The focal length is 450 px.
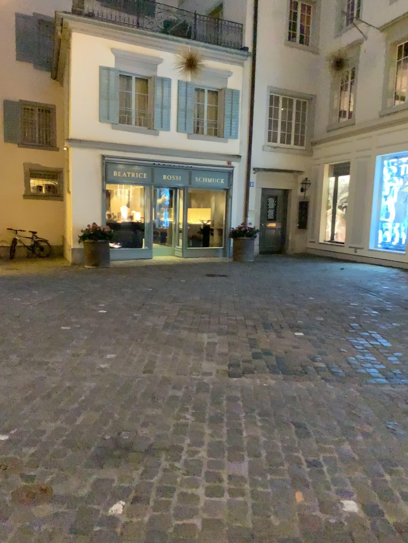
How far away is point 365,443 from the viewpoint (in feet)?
8.39

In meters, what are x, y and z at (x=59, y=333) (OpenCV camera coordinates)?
(-1.50, 0.71, 4.72)

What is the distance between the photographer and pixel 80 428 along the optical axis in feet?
8.73

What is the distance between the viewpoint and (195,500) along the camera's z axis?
199 cm

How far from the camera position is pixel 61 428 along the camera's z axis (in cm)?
265

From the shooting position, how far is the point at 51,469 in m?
2.22

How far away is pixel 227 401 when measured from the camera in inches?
123

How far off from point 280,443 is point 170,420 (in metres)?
0.70

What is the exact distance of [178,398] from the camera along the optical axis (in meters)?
3.14

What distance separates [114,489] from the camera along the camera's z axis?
207cm

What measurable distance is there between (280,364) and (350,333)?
137 cm

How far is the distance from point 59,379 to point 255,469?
5.92ft

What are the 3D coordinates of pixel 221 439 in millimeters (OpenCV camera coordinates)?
(102, 991, 2572)

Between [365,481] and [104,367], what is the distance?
7.43 feet

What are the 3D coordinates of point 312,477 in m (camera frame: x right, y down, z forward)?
(0.53, 1.03, 2.20)

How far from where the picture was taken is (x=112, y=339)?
455 cm
